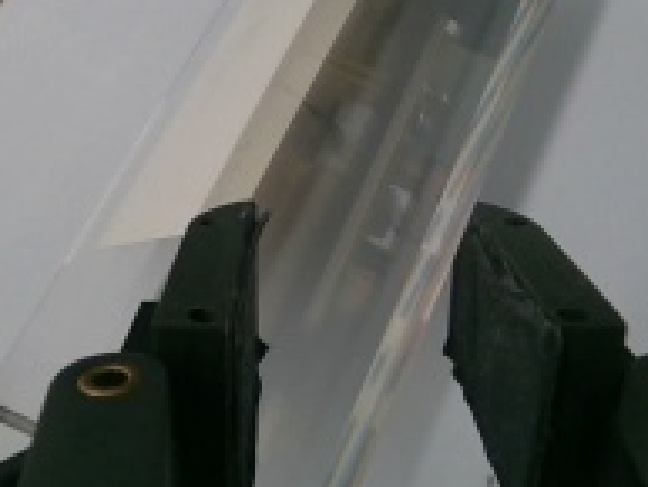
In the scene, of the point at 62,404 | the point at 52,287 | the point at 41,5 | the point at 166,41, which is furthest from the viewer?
the point at 41,5

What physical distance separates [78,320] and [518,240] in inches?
8.98

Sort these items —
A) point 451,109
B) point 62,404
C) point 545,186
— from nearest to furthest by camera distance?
point 62,404, point 545,186, point 451,109

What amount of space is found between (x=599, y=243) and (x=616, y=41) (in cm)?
7.4

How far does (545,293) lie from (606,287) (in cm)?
12.8

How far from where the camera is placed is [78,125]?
35.8 cm

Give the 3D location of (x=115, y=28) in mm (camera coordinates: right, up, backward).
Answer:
(-115, 119, -392)

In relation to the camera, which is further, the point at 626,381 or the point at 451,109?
the point at 451,109

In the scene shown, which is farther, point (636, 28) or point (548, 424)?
point (636, 28)

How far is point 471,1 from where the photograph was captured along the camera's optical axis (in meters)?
0.273

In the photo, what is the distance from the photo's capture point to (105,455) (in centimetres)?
6.0

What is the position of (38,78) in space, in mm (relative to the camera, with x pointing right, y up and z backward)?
(-163, 94, -404)

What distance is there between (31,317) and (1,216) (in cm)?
7.7

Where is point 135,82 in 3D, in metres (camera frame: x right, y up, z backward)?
(-0.094, 0.080, -0.355)

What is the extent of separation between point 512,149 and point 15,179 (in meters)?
0.251

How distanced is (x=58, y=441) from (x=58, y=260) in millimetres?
266

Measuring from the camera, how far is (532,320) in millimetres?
79

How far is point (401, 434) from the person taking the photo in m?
0.201

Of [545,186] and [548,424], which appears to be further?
[545,186]

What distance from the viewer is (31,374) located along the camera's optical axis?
28.1cm

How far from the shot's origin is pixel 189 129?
0.314 m

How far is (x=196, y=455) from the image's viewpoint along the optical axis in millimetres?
78

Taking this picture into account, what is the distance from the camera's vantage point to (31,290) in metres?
0.309
